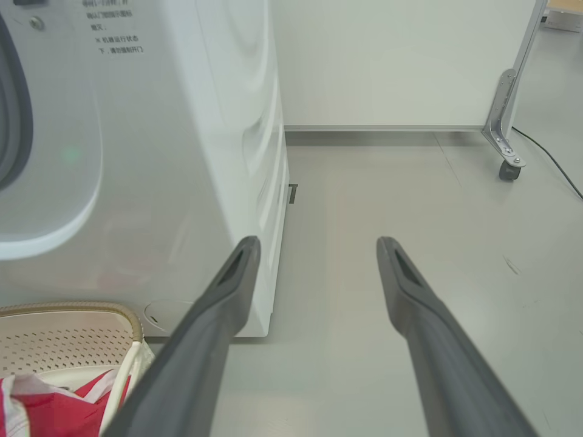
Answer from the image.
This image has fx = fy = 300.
Q1. Checking: how far is the castor seen at (510, 170) from my camera right now? Answer in a sentence.
A1. The castor seen at (510, 170) is at a depth of 71.5 centimetres.

Q2. What is the distance between the camera and the spot at pixel (240, 301)? Answer in a sentence.
A2. Measured from the camera, the spot at pixel (240, 301) is 8.4 centimetres away.

Q3. quick q: the spot at pixel (435, 416) farther from cam than the spot at pixel (177, 292)?
A3. No

Q4. Could you tell me how far apart the castor seen at (510, 170) and the spot at pixel (395, 57) really are? Answer in a sentence.
A4. The vector from the castor seen at (510, 170) to the spot at pixel (395, 57) has a length of 40.0 centimetres.

Q5. Compute the depth of the spot at pixel (221, 85) in camera coordinates. Answer in a sentence.
A5. From where the picture was taken, the spot at pixel (221, 85) is about 29.1 centimetres away.

Q6. Which one is farther, camera-wise: the spot at pixel (444, 152) or the spot at pixel (395, 57)? Answer in a sentence.
A6. Of the spot at pixel (444, 152) and the spot at pixel (395, 57), the more remote from the camera is the spot at pixel (444, 152).

